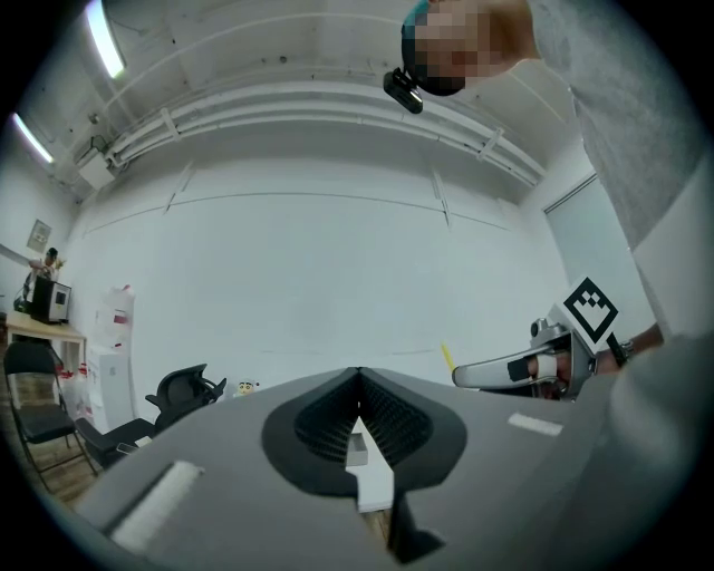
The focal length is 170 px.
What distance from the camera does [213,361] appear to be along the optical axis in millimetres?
751

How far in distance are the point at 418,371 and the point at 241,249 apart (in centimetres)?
133.3

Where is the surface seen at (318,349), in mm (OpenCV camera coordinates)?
(-205, 353, 859)

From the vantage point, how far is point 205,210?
1.003 meters

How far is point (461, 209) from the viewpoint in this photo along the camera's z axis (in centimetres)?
129.9

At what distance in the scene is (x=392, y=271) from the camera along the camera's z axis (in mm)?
1039

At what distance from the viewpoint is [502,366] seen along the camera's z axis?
0.120 m

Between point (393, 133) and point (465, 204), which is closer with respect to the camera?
point (465, 204)

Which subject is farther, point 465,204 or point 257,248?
point 465,204

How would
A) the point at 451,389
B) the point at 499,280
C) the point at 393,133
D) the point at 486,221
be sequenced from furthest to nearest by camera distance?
the point at 393,133
the point at 486,221
the point at 499,280
the point at 451,389

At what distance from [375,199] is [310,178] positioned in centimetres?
53.9

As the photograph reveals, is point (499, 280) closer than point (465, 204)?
Yes

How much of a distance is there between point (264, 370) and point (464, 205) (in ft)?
6.530

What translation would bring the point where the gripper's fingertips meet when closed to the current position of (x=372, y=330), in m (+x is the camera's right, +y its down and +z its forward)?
(0.078, 0.209, 0.813)

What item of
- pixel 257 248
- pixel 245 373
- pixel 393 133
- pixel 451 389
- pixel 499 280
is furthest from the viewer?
pixel 393 133

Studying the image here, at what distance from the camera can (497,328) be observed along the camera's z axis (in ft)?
3.349

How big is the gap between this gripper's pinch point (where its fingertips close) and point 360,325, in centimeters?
83.3

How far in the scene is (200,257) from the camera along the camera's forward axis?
2.964 feet

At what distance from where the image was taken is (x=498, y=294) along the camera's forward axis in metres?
1.104

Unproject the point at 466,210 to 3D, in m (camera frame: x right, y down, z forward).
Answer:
(1.007, -0.678, 1.307)

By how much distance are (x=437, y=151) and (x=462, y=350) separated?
6.889ft

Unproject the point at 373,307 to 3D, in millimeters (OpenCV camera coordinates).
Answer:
(95, 134, 962)

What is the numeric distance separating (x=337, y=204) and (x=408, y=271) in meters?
0.685

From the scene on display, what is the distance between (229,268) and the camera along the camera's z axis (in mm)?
913

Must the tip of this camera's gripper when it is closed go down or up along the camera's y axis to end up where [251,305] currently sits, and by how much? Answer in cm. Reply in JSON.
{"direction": "down", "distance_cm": 6.8}

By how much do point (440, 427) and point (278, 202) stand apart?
1.359m

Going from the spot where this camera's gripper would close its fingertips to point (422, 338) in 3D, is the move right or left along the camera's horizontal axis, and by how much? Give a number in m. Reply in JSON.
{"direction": "right", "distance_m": 0.384}
